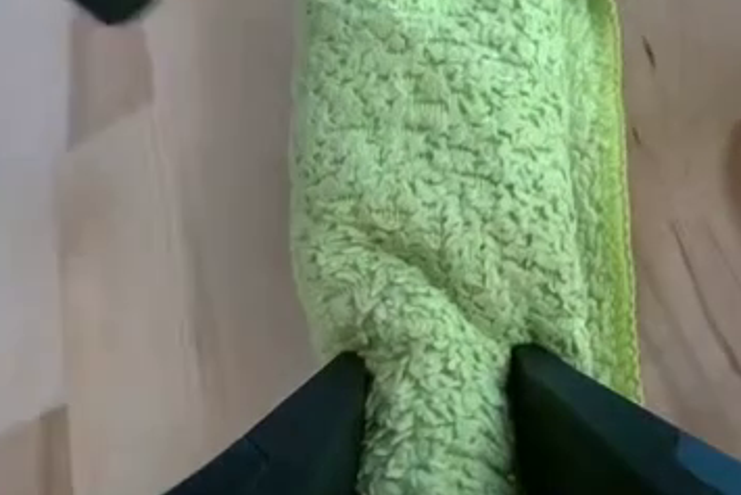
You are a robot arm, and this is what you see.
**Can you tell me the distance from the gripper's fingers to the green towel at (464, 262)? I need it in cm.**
Roughly 2.0 cm

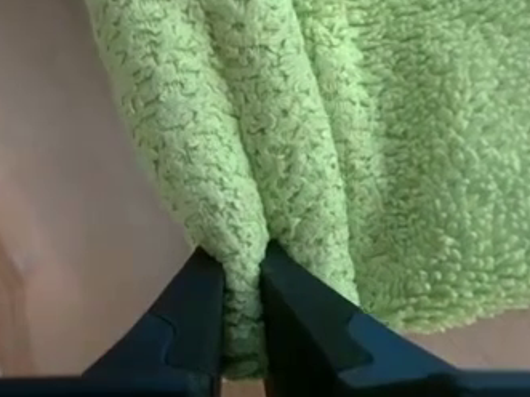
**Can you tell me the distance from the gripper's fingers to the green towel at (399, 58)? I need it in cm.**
Roughly 5.8 cm

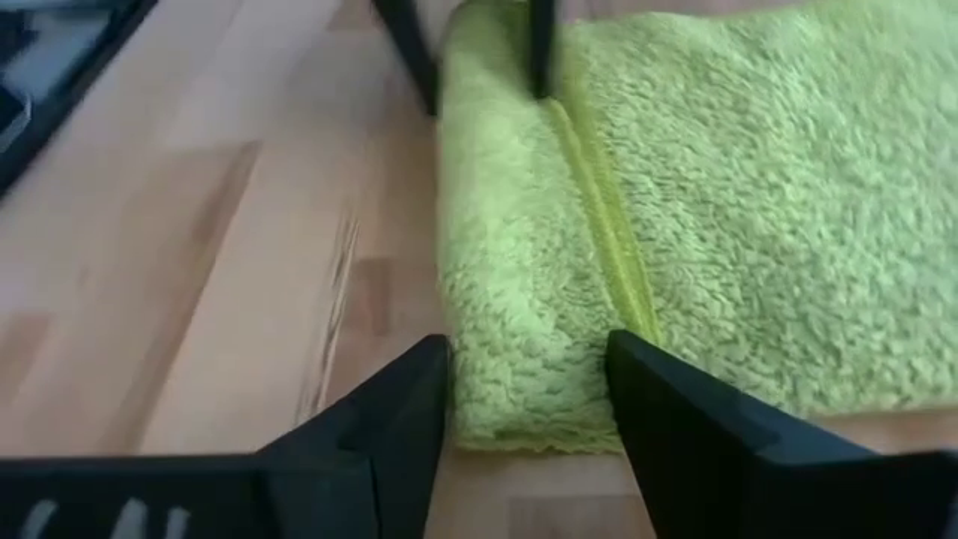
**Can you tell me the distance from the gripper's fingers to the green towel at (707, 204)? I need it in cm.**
Roughly 6.3 cm

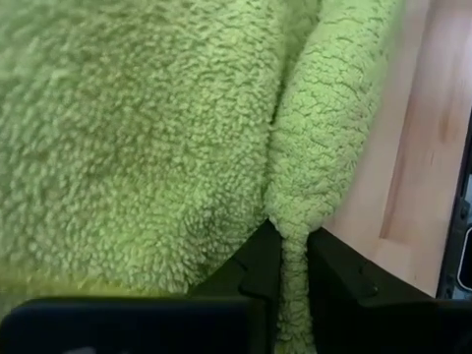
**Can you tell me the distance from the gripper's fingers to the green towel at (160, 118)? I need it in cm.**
Roughly 5.7 cm

